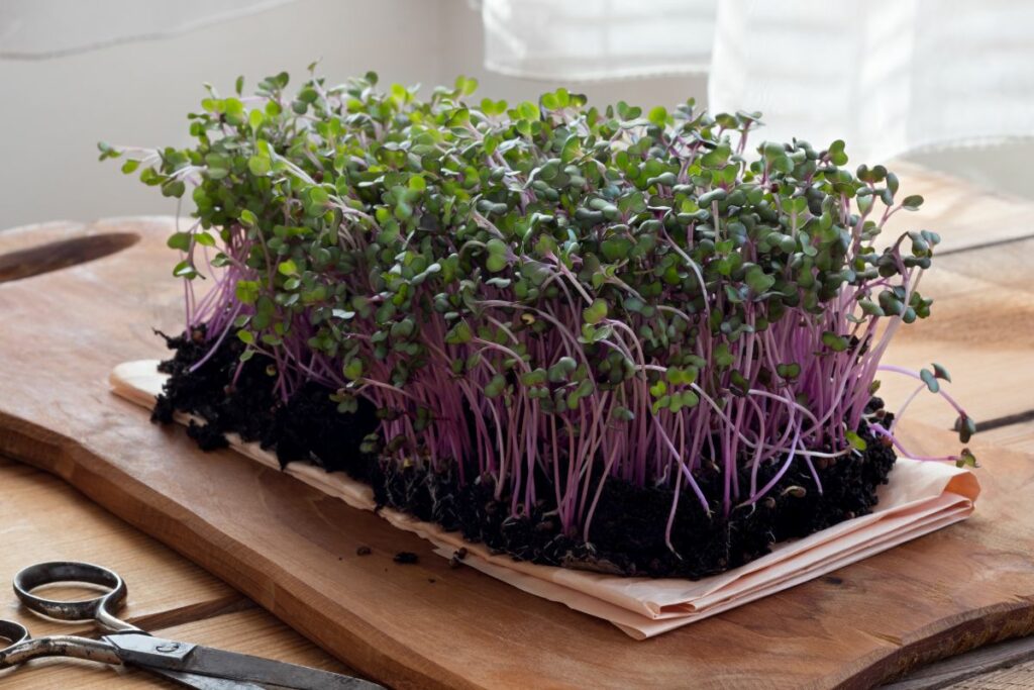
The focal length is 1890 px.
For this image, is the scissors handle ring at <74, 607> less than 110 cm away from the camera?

Yes.

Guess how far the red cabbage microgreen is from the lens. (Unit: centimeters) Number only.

49.4

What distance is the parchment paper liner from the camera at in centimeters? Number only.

48.0

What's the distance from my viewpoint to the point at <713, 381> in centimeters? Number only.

49.9

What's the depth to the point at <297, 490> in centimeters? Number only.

56.4

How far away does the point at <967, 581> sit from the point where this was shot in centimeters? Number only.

49.8

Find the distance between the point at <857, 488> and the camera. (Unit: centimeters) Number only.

52.3

